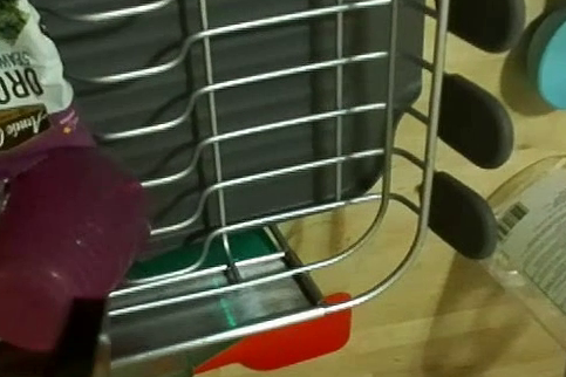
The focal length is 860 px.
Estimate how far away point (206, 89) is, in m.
0.468
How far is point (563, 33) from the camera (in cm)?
52.0
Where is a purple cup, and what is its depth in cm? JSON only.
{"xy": [66, 240], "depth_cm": 38.6}
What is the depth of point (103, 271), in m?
0.400
